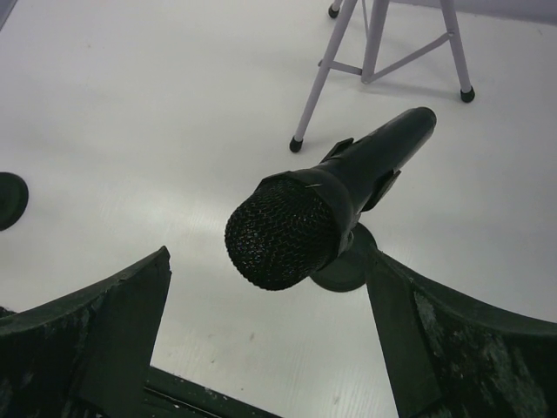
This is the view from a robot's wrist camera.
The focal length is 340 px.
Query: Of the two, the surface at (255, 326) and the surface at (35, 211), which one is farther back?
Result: the surface at (35, 211)
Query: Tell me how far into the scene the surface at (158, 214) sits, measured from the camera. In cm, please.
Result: about 56.4 centimeters
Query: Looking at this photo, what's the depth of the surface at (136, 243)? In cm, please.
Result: about 55.6 centimeters
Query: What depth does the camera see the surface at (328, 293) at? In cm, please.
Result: about 49.7 centimeters
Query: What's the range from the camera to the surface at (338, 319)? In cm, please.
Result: about 48.6 centimeters
